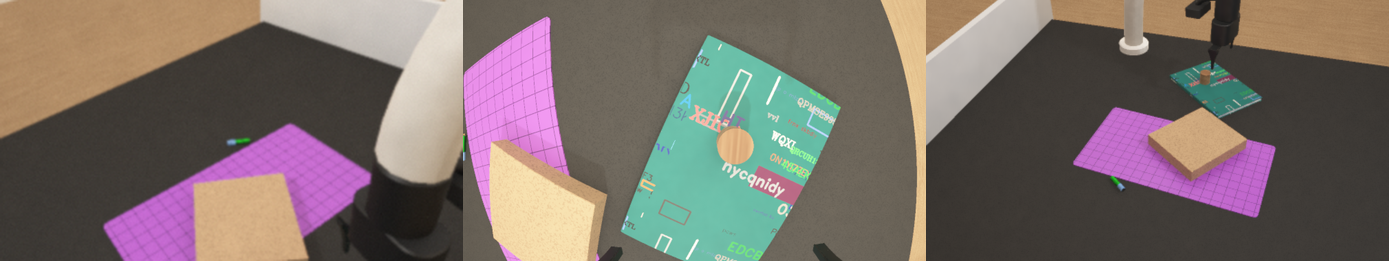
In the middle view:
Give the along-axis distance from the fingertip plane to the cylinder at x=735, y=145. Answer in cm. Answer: 6.9 centimetres
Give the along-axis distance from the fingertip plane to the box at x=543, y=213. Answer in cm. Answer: 7.4 centimetres
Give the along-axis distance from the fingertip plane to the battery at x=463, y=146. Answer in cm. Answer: 9.4 centimetres
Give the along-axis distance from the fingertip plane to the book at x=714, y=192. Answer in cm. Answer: 10.0 centimetres
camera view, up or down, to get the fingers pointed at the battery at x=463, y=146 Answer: up
